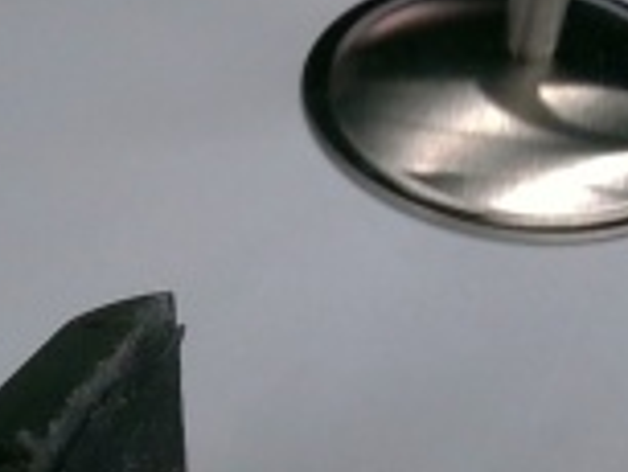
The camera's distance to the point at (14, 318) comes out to 242 millimeters.
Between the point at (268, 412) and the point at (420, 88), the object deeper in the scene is the point at (420, 88).
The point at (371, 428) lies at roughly 213 millimeters from the camera.
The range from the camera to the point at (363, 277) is 248 millimeters.
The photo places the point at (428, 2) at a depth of 335 millimeters.
